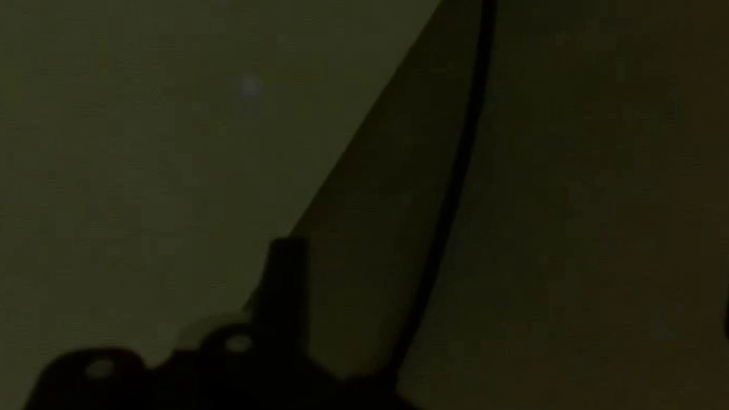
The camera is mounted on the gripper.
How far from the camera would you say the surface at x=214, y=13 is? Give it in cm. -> Approximately 20.2 cm.
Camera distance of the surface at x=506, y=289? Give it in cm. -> Depth: 22.3 cm.
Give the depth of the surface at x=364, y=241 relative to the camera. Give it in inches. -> Around 8.6 in.
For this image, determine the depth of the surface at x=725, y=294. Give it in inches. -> The depth is 8.9 in.
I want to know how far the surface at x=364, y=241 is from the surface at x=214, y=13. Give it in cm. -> I'd say 7.3 cm.
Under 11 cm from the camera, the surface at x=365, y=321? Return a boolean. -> false
